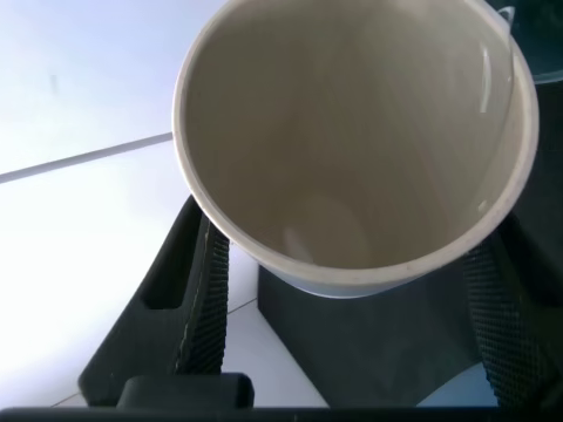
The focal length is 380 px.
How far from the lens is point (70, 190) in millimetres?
360

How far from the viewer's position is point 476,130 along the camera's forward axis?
3.89 inches

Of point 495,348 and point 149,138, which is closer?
point 495,348

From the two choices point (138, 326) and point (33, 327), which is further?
point (33, 327)

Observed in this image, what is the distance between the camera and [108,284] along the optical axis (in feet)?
1.553

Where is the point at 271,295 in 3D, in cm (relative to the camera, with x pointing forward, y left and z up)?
(60.9, 1.5, -13.6)

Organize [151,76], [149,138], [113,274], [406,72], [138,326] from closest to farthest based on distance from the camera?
[138,326] → [406,72] → [151,76] → [149,138] → [113,274]

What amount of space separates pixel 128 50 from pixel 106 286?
11.53 inches

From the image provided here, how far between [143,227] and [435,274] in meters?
0.317

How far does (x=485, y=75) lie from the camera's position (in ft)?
0.299

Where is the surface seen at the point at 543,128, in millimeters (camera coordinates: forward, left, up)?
(180, -131, 41)

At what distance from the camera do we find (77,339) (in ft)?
1.694

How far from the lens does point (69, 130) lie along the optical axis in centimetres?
32.3

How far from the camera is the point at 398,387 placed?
38.1 centimetres

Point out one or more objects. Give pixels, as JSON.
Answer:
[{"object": "beige cream-rimmed plastic tumbler", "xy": [354, 141]}, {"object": "clear water", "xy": [319, 229]}]

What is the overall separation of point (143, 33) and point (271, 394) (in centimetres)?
52.5

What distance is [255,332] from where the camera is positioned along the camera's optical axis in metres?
0.665

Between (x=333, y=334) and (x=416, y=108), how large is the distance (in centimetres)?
39.7
